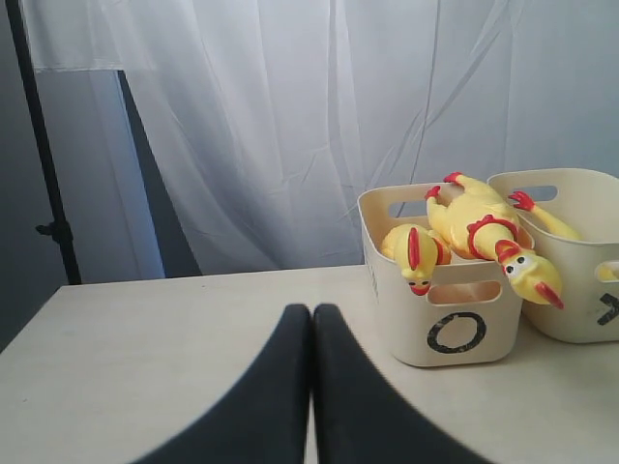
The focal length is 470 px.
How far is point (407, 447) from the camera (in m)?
0.062
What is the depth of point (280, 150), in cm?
89.7
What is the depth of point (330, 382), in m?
0.081
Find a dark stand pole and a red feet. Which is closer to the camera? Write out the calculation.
Dark stand pole: at (59, 229), depth ≈ 88.8 cm
Red feet: at (525, 203), depth ≈ 69.8 cm
Compare the depths: 69.8 < 88.8
Closer: red feet
